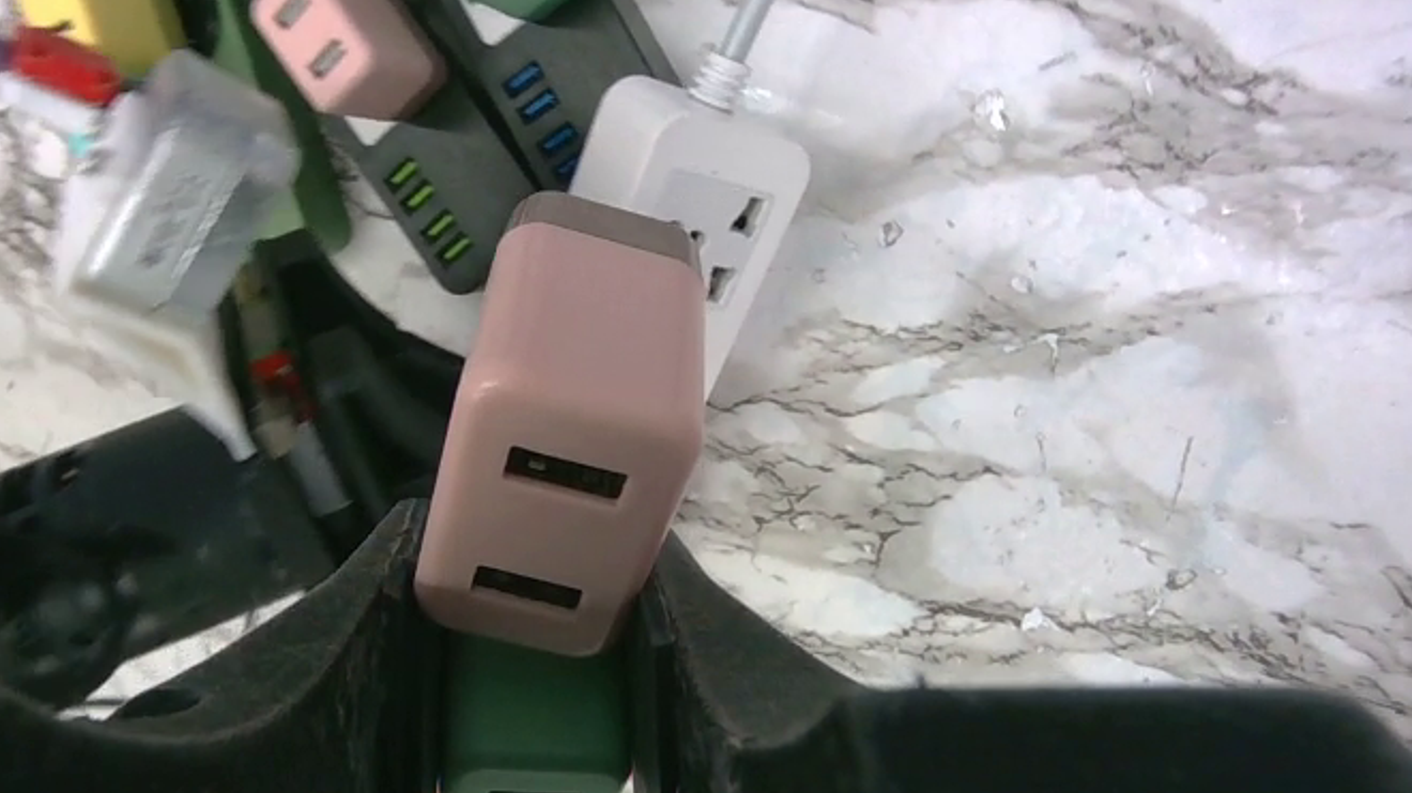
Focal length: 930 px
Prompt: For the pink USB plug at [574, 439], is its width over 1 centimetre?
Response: Yes

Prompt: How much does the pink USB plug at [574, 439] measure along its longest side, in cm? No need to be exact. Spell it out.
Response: Five centimetres

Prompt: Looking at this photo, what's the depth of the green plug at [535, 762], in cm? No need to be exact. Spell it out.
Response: Eleven centimetres

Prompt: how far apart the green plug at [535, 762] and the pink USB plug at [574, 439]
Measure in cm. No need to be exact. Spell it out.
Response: Five centimetres

